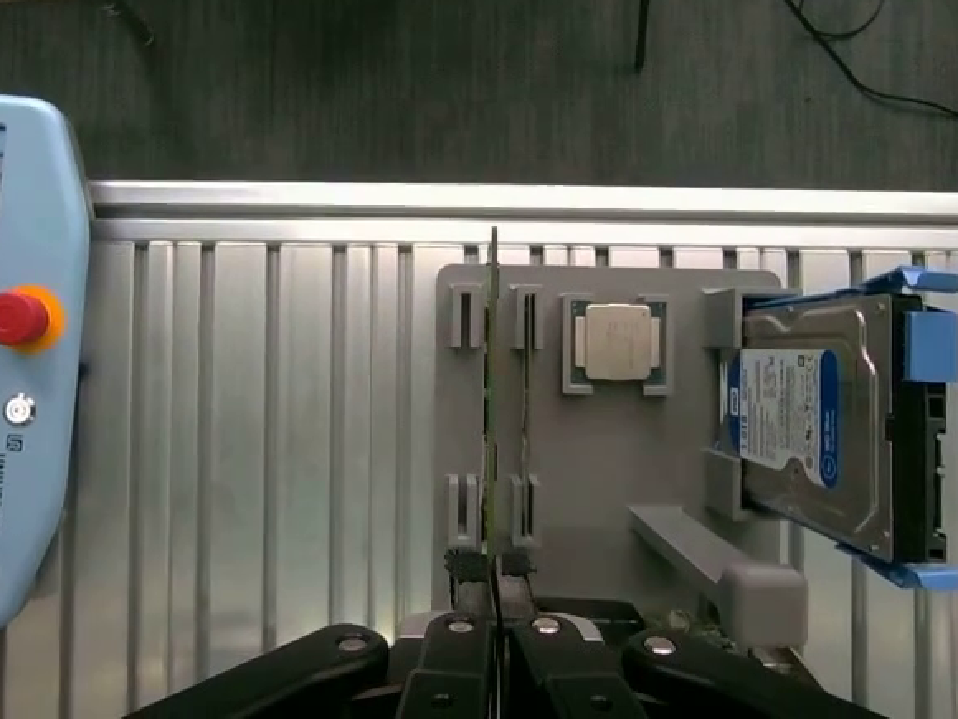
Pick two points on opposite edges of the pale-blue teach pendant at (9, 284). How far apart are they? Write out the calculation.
True size ≈ 28.9 cm
Opposite edges: (9, 96), (9, 620)
Apparent size = 620 - 96 = 524 px
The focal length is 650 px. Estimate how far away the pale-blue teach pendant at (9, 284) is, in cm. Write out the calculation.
Distance = focal length * true size / apparent size = 650 * 28.9 / 524 = 35.8 cm
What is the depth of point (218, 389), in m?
0.388
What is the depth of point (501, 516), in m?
0.379
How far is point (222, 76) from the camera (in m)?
1.225
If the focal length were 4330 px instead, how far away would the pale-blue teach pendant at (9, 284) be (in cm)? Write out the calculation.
Distance = focal length * true size / apparent size = 4330 * 28.9 / 524 = 238.8 cm
